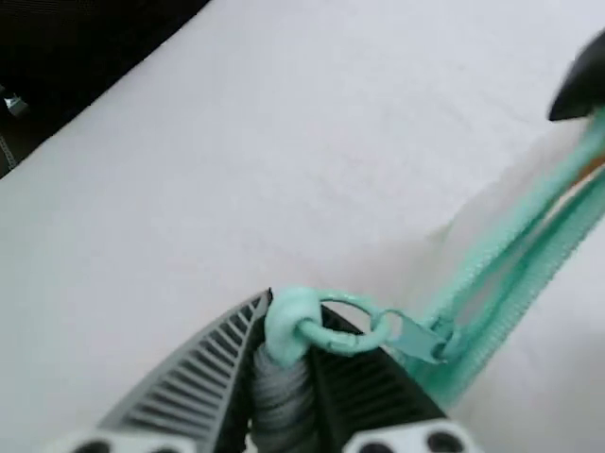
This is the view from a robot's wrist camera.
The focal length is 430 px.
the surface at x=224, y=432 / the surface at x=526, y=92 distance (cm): 35.6
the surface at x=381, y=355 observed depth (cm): 10.1
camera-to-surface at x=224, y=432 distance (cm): 8.3
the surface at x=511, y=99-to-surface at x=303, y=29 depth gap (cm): 8.1
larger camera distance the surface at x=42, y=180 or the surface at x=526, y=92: surface at x=42, y=180
